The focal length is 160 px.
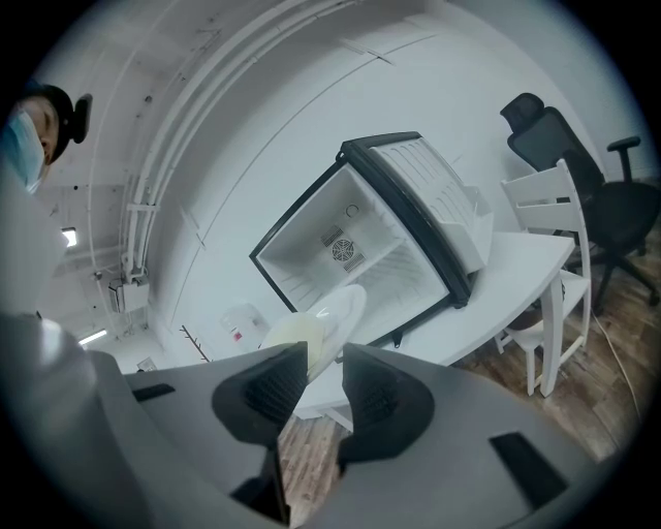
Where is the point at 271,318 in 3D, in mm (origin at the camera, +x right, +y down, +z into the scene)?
(-519, 496, 1360)

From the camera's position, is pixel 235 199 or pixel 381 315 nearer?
pixel 381 315

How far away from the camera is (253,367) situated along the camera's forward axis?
0.214 feet

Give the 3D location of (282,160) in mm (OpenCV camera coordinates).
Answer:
(-344, -805, 1047)

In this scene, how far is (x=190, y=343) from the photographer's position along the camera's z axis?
1675 mm

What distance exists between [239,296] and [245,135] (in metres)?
1.51

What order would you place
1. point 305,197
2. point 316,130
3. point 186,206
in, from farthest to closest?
point 186,206, point 316,130, point 305,197

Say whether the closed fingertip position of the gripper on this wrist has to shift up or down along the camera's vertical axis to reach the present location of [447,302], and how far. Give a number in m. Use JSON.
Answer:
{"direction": "down", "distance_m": 0.042}

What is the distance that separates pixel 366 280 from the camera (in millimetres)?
589

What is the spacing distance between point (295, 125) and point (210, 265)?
1558mm

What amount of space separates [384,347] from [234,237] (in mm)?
1422

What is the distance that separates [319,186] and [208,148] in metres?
1.82

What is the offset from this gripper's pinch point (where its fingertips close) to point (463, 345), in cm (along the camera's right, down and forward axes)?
(27.6, 10.6, 12.4)

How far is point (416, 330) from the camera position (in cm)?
37.3

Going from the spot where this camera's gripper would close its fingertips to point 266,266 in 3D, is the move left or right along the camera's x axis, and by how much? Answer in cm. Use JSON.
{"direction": "left", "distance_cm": 18.0}

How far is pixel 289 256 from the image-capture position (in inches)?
23.74

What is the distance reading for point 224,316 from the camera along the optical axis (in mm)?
1216

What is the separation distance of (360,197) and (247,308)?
4.568 feet

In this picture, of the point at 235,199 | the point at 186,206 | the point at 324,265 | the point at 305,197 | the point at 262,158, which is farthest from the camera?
the point at 186,206

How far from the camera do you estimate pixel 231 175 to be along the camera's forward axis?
3.848 ft

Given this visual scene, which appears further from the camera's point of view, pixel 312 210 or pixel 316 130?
pixel 316 130

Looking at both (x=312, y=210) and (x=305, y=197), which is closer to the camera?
(x=305, y=197)

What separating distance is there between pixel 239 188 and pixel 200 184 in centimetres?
61.7

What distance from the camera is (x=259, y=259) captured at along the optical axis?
0.46m

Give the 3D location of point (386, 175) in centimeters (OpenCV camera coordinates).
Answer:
(12.4, -18.8, 28.8)

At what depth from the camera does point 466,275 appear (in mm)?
289

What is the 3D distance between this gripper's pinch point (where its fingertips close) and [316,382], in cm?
49.3
